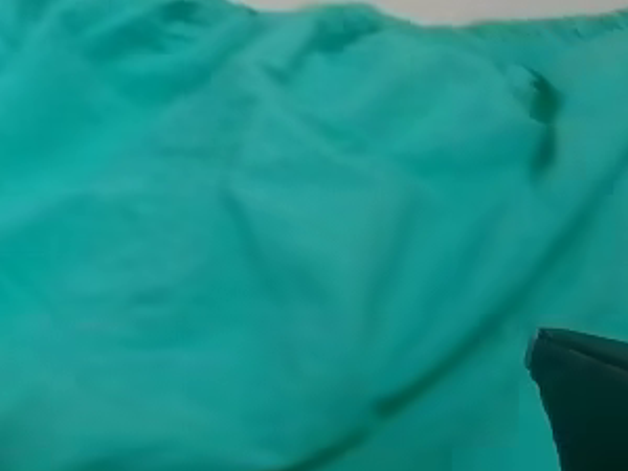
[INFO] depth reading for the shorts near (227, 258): 0.197 meters
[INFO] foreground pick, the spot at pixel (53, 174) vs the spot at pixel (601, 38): the spot at pixel (53, 174)
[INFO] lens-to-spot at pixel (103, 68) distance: 0.258 meters
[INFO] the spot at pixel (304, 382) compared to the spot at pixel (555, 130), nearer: the spot at pixel (304, 382)
